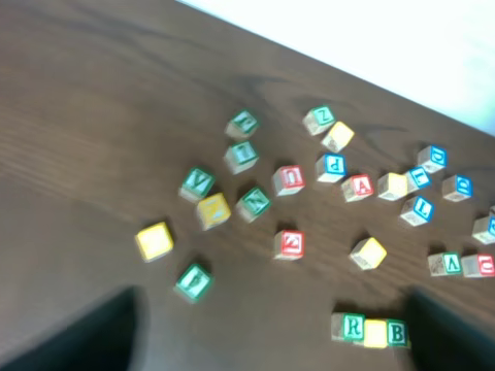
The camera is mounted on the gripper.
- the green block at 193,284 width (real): 3.2cm
